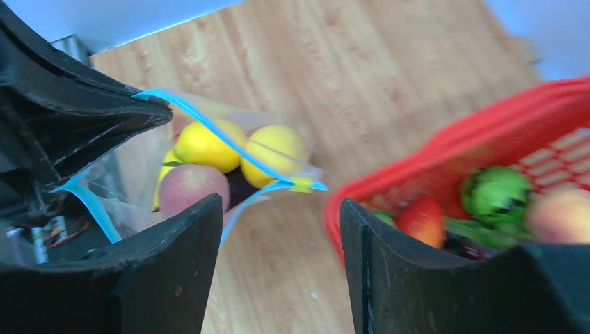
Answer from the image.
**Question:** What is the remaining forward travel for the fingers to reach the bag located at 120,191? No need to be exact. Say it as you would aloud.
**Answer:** One hundred eighty-two millimetres

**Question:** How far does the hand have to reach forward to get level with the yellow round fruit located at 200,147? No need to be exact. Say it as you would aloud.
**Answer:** One hundred thirty-nine millimetres

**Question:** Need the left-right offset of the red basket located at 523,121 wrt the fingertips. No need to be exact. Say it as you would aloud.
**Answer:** Right by one hundred eighty-six millimetres

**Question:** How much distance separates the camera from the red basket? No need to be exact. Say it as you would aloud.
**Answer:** Two hundred thirty millimetres

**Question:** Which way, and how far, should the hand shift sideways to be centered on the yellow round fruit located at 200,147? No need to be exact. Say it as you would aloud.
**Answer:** Left by ninety-four millimetres

